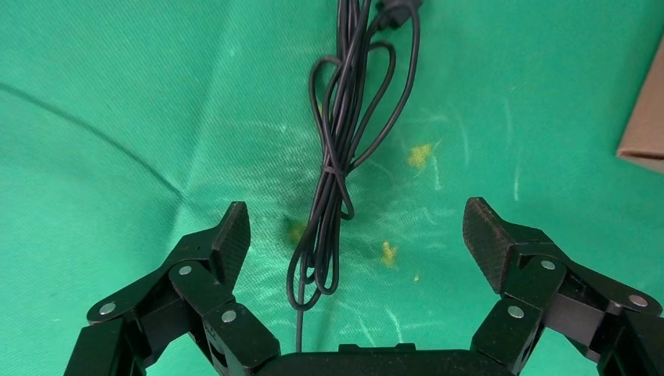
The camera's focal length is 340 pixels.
Depth to the point at column 610, row 247, please. Measure in centimetres. No need to be exact.
24
Is the point at column 43, row 67 out past 7 centimetres from the camera? (yes/no)
yes
What's the spatial distance between the point at column 253, row 283 and the point at column 43, row 67? Measure in centimetres. No need to be exact.
12
Compute the norm of the vector from the point at column 153, row 216 to the point at column 42, row 161. Measure in centimetres. No need to be exact.
5
Quick sanity check: the point at column 366, row 267 more than 8 centimetres out from the camera? (yes/no)
yes
